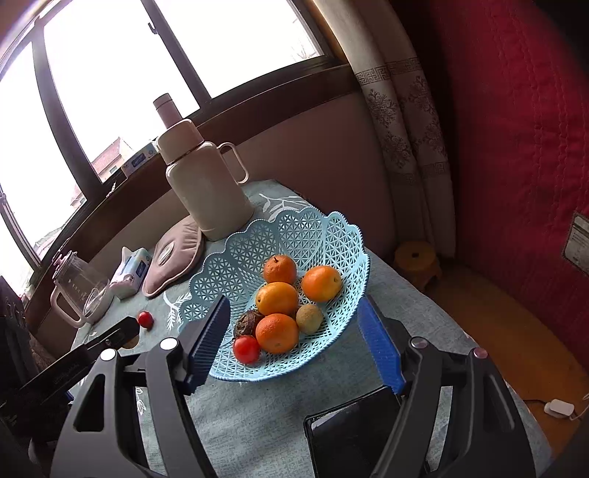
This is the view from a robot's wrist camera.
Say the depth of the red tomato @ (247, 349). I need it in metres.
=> 0.185 metres.
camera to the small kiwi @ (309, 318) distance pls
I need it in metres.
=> 0.198 metres.
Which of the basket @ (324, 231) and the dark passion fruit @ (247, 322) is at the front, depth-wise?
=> The dark passion fruit.
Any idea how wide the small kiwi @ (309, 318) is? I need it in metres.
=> 0.025 metres.
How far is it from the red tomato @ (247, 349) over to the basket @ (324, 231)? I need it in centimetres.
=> 15.7 centimetres.
